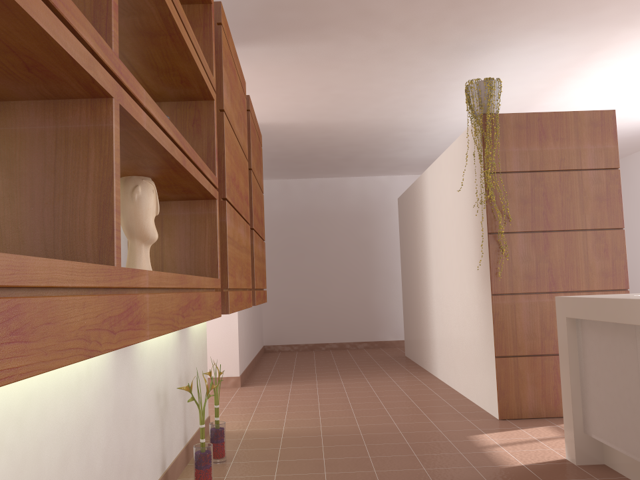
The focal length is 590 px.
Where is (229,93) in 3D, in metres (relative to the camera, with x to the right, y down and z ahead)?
(-0.37, -0.61, 2.44)

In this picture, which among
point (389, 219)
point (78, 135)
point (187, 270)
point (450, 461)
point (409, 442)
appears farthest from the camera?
point (389, 219)

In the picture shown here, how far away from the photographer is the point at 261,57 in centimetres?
410

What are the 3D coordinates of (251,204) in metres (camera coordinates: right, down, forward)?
(-0.38, -0.20, 3.32)

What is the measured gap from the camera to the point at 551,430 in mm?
3472

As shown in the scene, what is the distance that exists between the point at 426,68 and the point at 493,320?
1.94 m

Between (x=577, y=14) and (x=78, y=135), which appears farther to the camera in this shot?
(x=577, y=14)

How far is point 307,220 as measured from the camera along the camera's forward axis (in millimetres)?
8602

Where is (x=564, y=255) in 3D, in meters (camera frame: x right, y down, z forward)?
(1.60, 0.10, 3.87)

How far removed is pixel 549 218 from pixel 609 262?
48cm

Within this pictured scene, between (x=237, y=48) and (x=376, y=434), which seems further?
(x=237, y=48)

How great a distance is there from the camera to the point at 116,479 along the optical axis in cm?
196

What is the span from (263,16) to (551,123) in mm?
1999

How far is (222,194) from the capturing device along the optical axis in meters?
2.21

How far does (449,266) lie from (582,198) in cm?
134

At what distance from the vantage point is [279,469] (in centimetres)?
290

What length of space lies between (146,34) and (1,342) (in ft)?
3.65

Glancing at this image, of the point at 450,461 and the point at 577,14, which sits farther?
the point at 577,14

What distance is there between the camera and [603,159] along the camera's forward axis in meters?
3.93

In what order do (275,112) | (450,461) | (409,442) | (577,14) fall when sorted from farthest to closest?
1. (275,112)
2. (577,14)
3. (409,442)
4. (450,461)

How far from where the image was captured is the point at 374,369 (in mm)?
6303

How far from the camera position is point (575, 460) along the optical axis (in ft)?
9.22

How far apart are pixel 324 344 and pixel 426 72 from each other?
15.9 ft
